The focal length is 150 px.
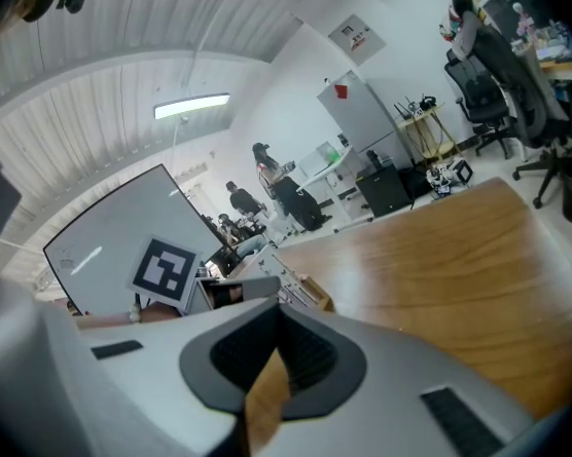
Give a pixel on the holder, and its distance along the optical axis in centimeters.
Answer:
(306,289), 26.2 centimeters

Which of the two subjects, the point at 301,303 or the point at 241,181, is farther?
the point at 241,181

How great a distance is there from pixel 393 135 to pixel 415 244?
1911 mm

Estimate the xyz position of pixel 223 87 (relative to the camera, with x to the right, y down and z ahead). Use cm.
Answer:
(-107.5, -247.9, 199.5)

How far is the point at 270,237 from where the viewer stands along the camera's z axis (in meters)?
3.187

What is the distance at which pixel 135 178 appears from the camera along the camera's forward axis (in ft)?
2.838

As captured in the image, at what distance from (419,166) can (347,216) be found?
3.482 feet

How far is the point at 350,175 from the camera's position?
243.4 centimetres

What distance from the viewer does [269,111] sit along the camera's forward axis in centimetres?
249.7

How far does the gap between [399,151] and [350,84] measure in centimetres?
95.9

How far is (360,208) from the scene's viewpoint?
6.892ft

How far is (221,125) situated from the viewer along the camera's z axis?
3017 millimetres

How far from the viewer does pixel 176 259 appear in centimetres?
13.8

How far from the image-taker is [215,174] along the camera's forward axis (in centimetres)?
435.8

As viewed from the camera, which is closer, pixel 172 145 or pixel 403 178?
pixel 403 178

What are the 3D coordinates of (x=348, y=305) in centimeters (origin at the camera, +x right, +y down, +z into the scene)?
(10.4, 12.9, 23.7)

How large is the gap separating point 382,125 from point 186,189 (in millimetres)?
4577

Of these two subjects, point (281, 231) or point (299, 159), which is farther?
point (281, 231)
